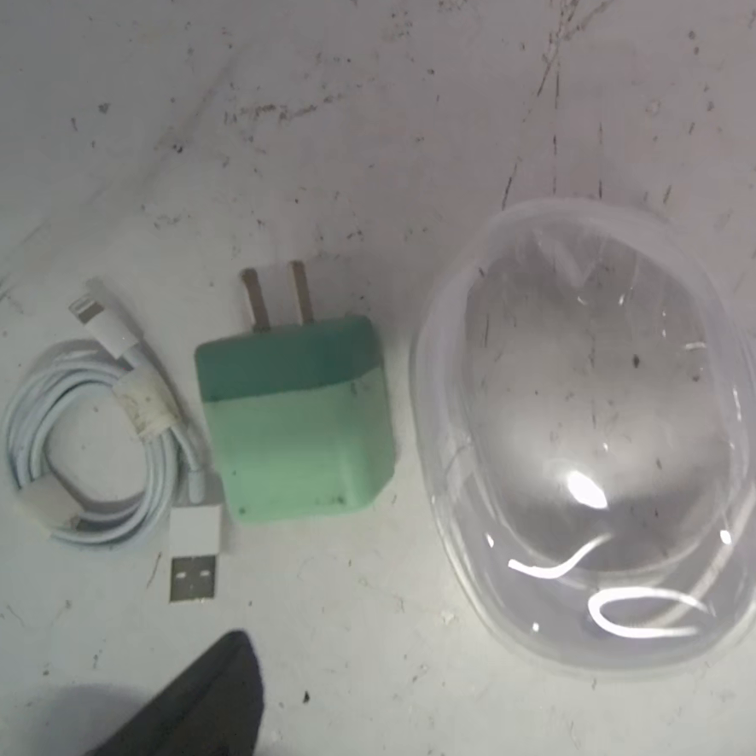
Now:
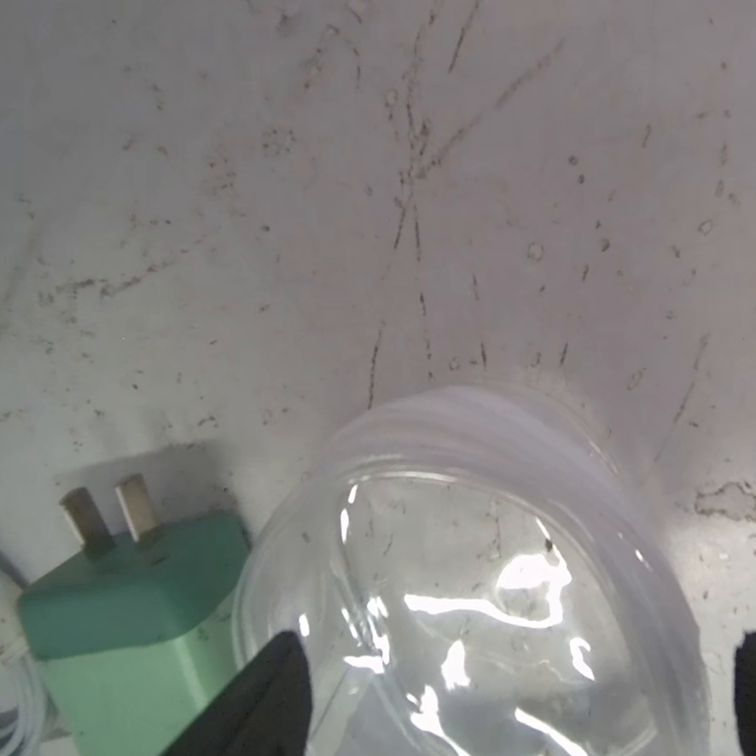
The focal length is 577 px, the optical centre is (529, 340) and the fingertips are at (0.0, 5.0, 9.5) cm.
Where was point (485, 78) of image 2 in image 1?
out of view
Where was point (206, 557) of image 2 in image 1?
[353, 337]
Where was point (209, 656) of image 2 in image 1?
[356, 410]
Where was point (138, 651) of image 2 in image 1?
[301, 395]
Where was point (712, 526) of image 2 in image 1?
out of view
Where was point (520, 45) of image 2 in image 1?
out of view
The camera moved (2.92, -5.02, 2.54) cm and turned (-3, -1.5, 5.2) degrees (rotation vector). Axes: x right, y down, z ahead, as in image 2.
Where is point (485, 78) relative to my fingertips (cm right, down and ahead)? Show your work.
In image 1: out of view, so can't triangulate
Depth ≈ 11.6 cm
Right of the camera ≈ -0.9 cm
Down from the camera ≈ -4.9 cm
From the fingertips = (right, down, depth) - fingertips = (-0.9, -4.9, 11.6) - (0.0, 5.0, 9.5) = (-0.9, -9.9, 2.1) cm
Would the fingertips close on that exact spot? no
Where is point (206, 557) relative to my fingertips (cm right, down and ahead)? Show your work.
In image 1: (353, 337)
Lens distortion: small
Without the rotation = (353, 337) rotated by (3, 1.5, -5.2) degrees = (368, 322)
Shift in y = 322 - 557 = -235 px
Pixels from centre = 322 - 340 = -18 px
Depth = (focal length · move down - pixels from centre · move ahead) / shift = (577 · (-5.02) - (-18) · 2.54) / (-235) = (-2896.54 - (-45.72)) / (-235) = -2850.82 / (-235) = 12.1 cm
Right of the camera ≈ -6.8 cm
Down from the camera ≈ 4.3 cm
From the fingertips = (right, down, depth) - fingertips = (-6.8, 4.3, 12.1) - (0.0, 5.0, 9.5) = (-6.8, -0.7, 2.6) cm
Would the fingertips close on that exact spot? no
